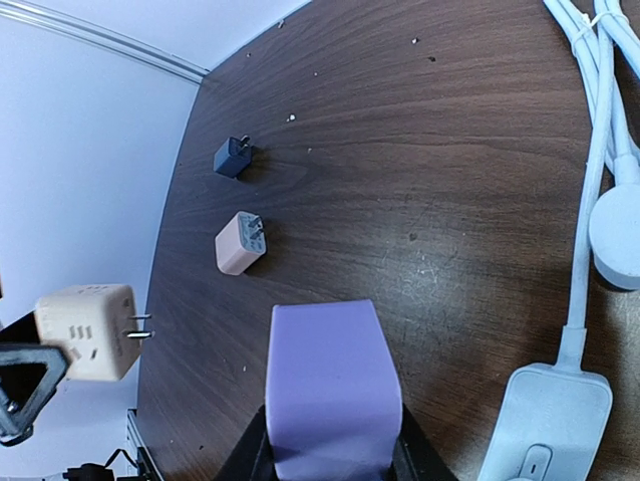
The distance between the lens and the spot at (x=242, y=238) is 283 mm.
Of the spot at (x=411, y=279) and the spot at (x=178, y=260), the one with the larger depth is the spot at (x=178, y=260).
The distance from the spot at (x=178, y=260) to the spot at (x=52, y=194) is 298 mm.
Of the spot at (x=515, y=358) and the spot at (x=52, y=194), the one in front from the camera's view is the spot at (x=515, y=358).
